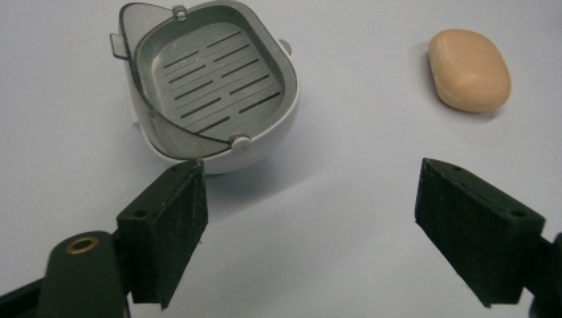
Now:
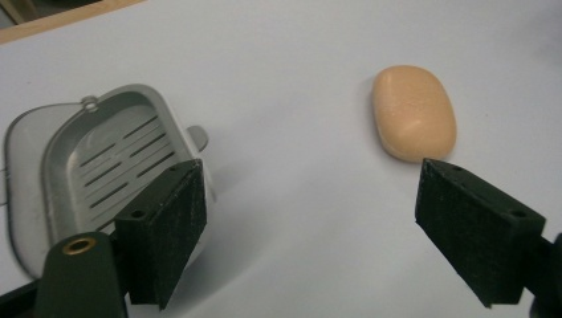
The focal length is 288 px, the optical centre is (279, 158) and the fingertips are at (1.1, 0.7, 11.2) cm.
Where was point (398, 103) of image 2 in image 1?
[458, 55]
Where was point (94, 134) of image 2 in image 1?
[178, 43]
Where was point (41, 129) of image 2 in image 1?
[138, 24]
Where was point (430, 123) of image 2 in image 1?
[486, 75]
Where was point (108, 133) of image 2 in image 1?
[191, 42]
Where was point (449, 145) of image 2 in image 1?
[504, 95]
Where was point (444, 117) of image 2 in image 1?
[500, 71]
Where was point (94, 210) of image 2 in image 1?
[179, 100]
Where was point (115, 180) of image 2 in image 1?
[200, 79]
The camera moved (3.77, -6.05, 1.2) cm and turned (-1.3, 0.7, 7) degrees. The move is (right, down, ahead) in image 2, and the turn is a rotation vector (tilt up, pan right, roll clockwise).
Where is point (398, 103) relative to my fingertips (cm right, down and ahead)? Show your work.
In image 1: (458, 55)
Lens distortion: small
Corrected for the turn = (458, 55) rotated by (1.3, -0.7, -7) degrees = (441, 27)
Disparity in y = 27 - 103 = -76 px
Pixels from centre = 27 - 158 = -131 px
Depth = (focal length × move down - pixels from centre × move ahead) / disparity = (288 × (-6.05) - (-131) × 1.2) / (-76) = (-1742.4 - (-157.2)) / (-76) = -1585.2 / (-76) = 20.9 cm
Right of the camera = (x - centre x) × depth / focal length = (398 - 279) × 20.9 / 288 = 8.6 cm
Down from the camera = (y - centre y) × depth / focal length = (103 - 158) × 20.9 / 288 = -4.0 cm
From the fingertips = (right, down, depth) - fingertips = (8.6, -4.0, 20.9) - (1.1, 0.7, 11.2) = (7.5, -4.7, 9.7) cm
Would closing now pinch that exact spot? no
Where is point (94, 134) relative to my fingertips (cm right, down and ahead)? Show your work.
In image 1: (178, 43)
Lens distortion: small
Corrected for the turn = (178, 43) rotated by (1.3, -0.7, -7) degrees = (159, 48)
Disparity in y = 48 - 134 = -86 px
Pixels from centre = 48 - 158 = -110 px
Depth = (focal length × move down - pixels from centre × move ahead) / disparity = (288 × (-6.05) - (-110) × 1.2) / (-86) = (-1742.4 - (-132)) / (-86) = -1610.4 / (-86) = 18.7 cm
Right of the camera = (x - centre x) × depth / focal length = (94 - 279) × 18.7 / 288 = -12.0 cm
Down from the camera = (y - centre y) × depth / focal length = (134 - 158) × 18.7 / 288 = -1.6 cm
From the fingertips = (right, down, depth) - fingertips = (-12.0, -1.6, 18.7) - (1.1, 0.7, 11.2) = (-13.1, -2.3, 7.5) cm
Would closing now pinch that exact spot? no
